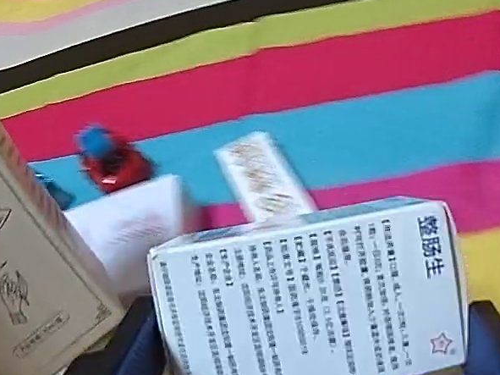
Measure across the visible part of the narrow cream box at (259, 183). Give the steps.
Actual span ≈ 3.4 cm
Endpoints: (234, 196), (291, 167)
Span in pixels = √((291 - 234)² + (196 - 167)²) = 64 px
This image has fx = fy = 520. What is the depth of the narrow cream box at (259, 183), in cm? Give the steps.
Depth = focal length · actual span / span in pixels = 520 · 3.4 / 64 = 27.6 cm
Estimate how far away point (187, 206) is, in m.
0.263
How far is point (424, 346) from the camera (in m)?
0.103
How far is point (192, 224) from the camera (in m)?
0.260
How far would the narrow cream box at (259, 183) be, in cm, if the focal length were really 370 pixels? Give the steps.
Depth = focal length · actual span / span in pixels = 370 · 3.4 / 64 = 19.7 cm
